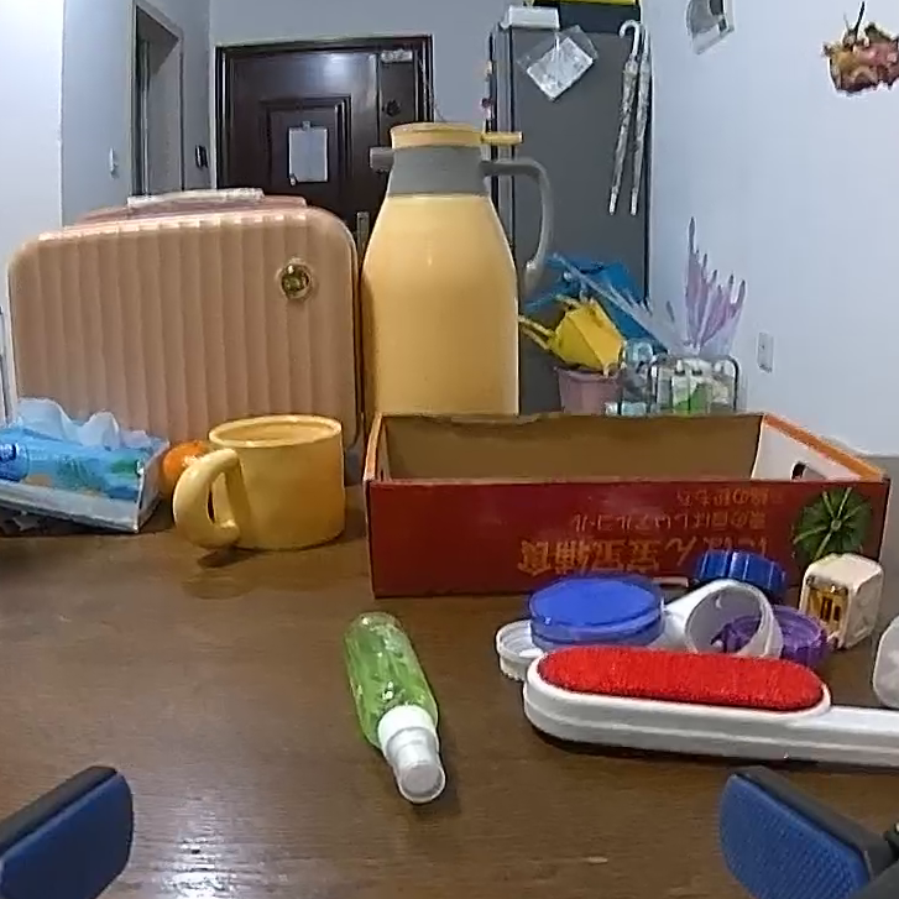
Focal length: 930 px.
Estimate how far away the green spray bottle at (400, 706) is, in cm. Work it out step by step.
Physical size ≈ 3.3 cm
Endpoints: (358, 721), (434, 696)
Size in pixels = √((434 − 358)² + (721 − 696)²) = 80 px
Depth = focal length × physical size / size in pixels = 930 × 3.3 / 80 = 38.4 cm
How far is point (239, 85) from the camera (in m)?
4.505
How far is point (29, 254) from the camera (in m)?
0.708
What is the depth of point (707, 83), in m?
2.350
